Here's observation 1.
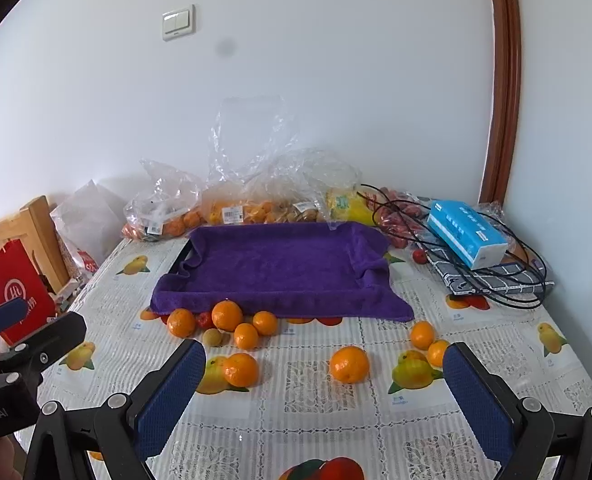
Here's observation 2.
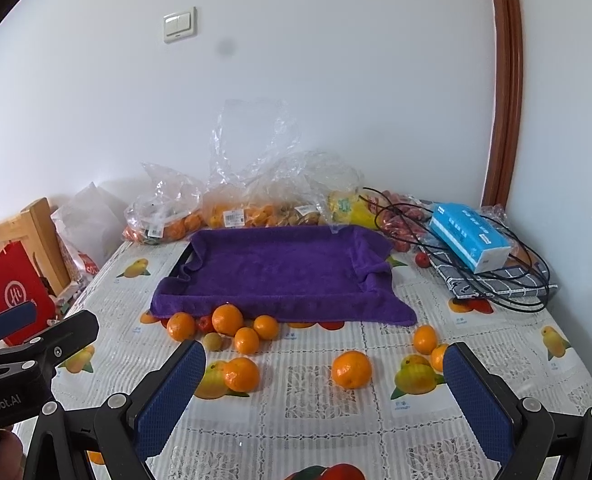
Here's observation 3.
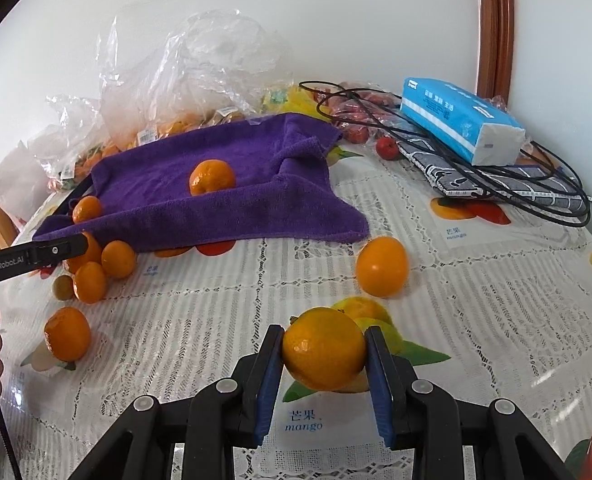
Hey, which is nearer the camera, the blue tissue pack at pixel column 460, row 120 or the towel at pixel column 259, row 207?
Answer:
towel
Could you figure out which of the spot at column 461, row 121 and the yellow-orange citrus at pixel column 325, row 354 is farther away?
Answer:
spot at column 461, row 121
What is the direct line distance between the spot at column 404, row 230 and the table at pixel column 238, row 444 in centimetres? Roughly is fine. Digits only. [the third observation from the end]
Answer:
46
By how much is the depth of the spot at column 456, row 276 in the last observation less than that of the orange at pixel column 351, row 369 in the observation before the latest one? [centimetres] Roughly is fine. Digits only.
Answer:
11
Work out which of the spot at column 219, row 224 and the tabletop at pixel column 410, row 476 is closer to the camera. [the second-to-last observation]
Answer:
tabletop at pixel column 410, row 476
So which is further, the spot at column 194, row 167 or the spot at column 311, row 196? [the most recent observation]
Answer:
spot at column 194, row 167
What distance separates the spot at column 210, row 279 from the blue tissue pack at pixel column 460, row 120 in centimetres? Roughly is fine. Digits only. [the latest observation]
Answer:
29
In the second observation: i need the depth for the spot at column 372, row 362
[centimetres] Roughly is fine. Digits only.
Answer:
31
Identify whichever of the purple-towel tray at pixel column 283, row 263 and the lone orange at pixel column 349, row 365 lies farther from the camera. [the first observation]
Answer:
purple-towel tray
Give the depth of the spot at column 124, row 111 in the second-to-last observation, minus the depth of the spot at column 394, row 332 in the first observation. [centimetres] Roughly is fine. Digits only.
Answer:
27
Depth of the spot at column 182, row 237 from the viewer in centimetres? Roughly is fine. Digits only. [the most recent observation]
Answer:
22
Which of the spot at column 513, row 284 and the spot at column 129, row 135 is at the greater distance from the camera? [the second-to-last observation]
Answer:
spot at column 129, row 135
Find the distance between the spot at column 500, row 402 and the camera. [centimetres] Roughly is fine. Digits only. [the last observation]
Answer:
5
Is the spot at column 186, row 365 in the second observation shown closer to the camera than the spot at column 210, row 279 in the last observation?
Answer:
Yes.
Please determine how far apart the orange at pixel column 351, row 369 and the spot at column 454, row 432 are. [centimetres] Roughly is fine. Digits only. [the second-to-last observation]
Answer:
14
